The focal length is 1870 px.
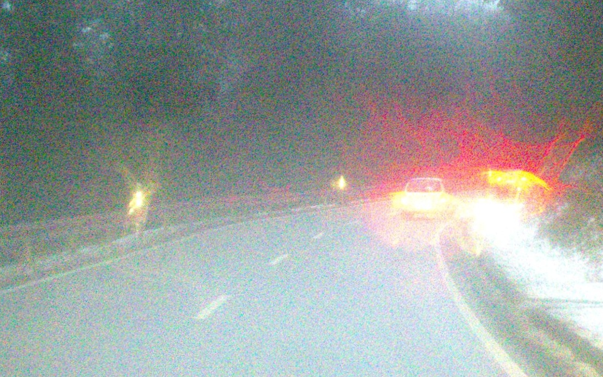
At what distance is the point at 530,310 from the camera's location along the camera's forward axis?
2208 cm

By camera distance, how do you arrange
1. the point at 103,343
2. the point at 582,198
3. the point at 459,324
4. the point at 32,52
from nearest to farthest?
the point at 103,343
the point at 459,324
the point at 582,198
the point at 32,52

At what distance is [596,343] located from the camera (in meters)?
16.5

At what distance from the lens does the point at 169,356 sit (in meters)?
15.8

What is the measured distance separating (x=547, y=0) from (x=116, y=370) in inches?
1598

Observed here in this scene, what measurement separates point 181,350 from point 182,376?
2370 millimetres

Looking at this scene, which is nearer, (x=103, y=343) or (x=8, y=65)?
(x=103, y=343)

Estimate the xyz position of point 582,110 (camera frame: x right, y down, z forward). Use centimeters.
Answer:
(944, -261, 6275)

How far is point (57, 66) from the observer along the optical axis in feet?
193

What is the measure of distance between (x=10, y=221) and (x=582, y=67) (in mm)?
20396

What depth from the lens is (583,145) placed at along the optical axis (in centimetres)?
5835

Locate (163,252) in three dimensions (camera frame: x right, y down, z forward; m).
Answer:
(-2.75, 1.26, 37.28)

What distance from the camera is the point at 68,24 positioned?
59.2m

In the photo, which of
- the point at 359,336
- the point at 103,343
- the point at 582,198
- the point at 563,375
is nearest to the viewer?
the point at 563,375

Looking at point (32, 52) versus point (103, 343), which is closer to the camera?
point (103, 343)

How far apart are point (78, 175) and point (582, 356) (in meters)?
41.1

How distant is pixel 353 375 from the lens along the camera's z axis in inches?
567

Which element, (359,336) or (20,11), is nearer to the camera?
(359,336)

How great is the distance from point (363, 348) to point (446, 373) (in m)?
1.69

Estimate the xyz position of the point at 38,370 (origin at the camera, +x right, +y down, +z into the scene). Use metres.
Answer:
(-2.05, 1.41, 14.60)

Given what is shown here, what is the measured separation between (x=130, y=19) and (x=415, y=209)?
11310 millimetres

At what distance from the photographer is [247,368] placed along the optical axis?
15.2 meters

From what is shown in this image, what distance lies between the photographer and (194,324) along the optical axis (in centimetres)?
1913
